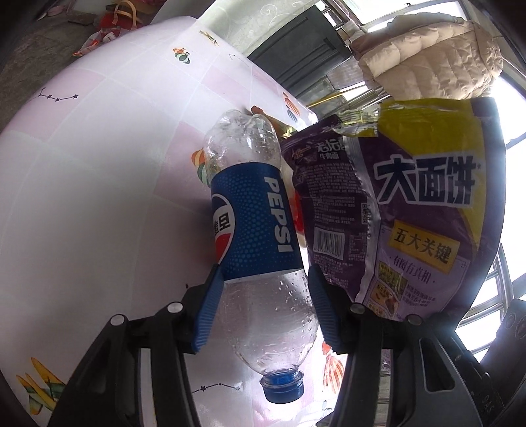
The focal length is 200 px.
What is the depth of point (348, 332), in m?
0.07
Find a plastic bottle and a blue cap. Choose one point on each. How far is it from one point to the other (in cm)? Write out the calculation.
Plastic bottle: at (269, 321), depth ≈ 10.7 cm
Blue cap: at (282, 386), depth ≈ 9.4 cm
Offset in the image plane ≈ 4.5 cm
Depth offset = 10.7 - 9.4 = 1.3 cm
Total distance = sqrt(offset in the image plane^2 + depth offset^2) = sqrt(4.5^2 + 1.3^2) = 4.7 cm
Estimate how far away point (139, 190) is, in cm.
13.6
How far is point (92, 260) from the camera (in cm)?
9.3
